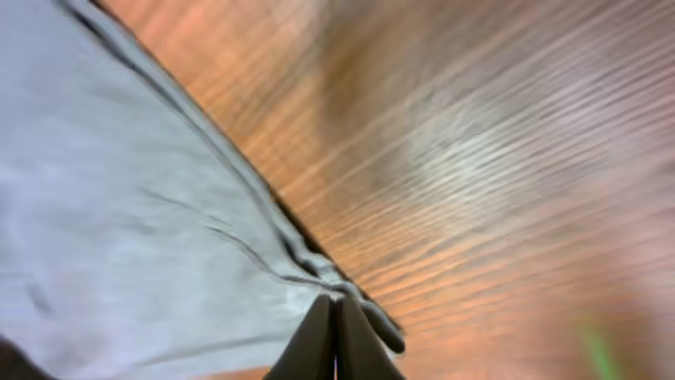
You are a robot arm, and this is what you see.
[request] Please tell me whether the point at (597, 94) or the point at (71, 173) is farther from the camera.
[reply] the point at (71, 173)
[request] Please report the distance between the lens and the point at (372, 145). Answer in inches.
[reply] About 4.8 inches.
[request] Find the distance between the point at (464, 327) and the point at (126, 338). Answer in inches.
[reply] The distance is about 10.2 inches.
